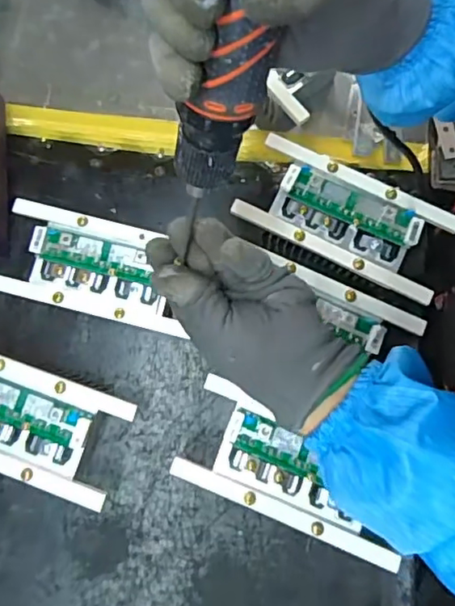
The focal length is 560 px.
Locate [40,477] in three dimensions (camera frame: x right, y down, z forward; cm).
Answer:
(-14.8, 13.2, 46.2)

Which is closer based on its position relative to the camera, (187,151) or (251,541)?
(187,151)

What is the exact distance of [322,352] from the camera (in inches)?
13.46

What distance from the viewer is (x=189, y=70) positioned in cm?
20.3

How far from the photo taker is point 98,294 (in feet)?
1.563

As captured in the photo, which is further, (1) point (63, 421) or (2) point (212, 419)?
(2) point (212, 419)

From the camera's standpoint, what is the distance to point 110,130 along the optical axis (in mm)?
539

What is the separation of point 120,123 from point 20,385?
0.265 m

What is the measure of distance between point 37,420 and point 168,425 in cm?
11.3

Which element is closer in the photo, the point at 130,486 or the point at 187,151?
the point at 187,151

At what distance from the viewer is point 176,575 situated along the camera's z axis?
50.8 centimetres

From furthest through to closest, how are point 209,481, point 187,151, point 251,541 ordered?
point 251,541, point 209,481, point 187,151

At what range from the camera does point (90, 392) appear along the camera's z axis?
470 mm

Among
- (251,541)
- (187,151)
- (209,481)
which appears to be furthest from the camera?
(251,541)

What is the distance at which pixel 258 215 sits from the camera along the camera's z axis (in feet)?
1.570

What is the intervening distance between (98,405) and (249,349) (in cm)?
17.9

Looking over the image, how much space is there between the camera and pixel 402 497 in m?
0.302

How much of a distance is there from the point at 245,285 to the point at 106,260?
0.512 feet

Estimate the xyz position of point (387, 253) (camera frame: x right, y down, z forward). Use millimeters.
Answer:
(135, -45, 477)

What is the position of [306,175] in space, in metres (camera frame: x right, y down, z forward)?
(0.068, -0.112, 0.473)

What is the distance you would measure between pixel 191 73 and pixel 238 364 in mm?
189

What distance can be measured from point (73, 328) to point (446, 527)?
13.64 inches

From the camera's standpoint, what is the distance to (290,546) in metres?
0.508
